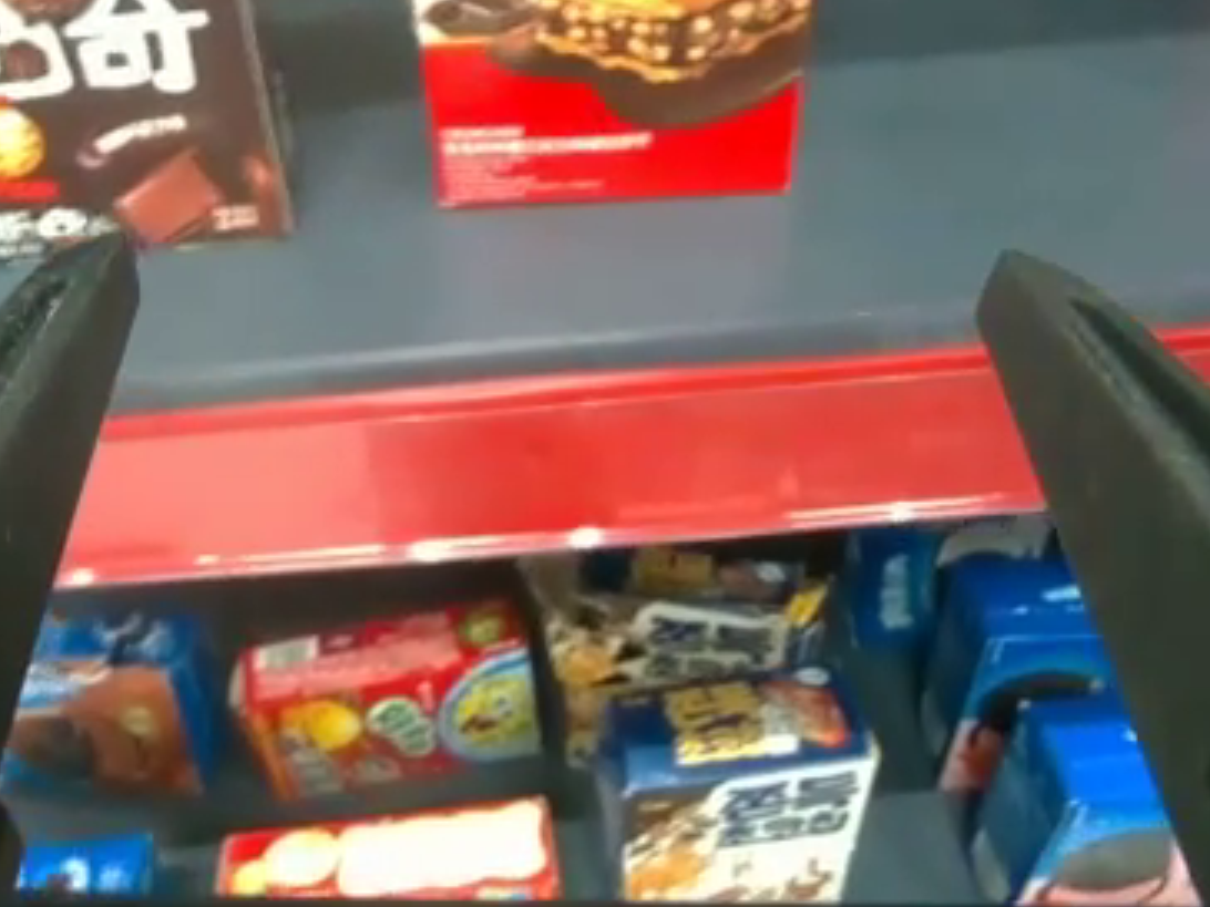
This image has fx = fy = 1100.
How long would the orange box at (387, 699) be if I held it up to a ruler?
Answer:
15.3 centimetres.
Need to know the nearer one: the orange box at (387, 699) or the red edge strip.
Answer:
The red edge strip.
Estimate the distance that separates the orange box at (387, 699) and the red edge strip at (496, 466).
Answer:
35.1 centimetres.
